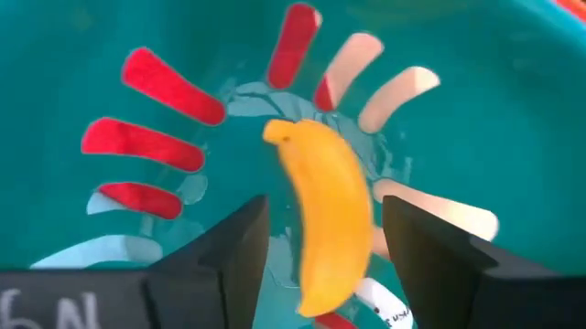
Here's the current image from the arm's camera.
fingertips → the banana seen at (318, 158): 3 cm
